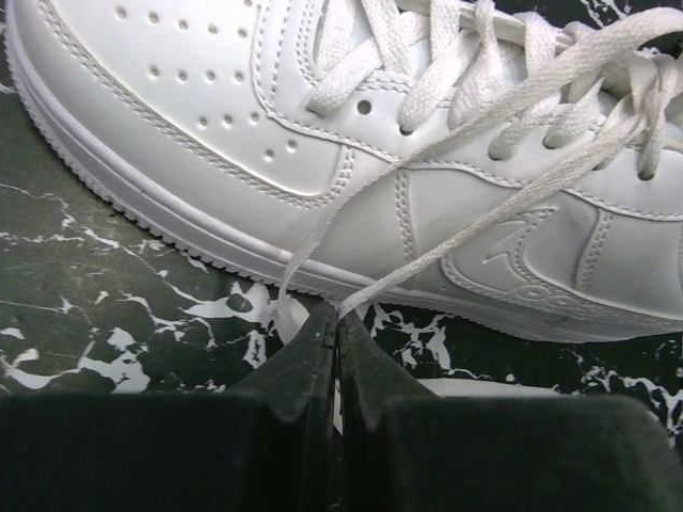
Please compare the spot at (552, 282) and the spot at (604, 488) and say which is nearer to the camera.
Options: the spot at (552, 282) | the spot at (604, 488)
the spot at (604, 488)
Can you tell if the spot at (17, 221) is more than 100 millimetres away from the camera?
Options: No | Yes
Yes
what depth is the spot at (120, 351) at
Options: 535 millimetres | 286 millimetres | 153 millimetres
153 millimetres
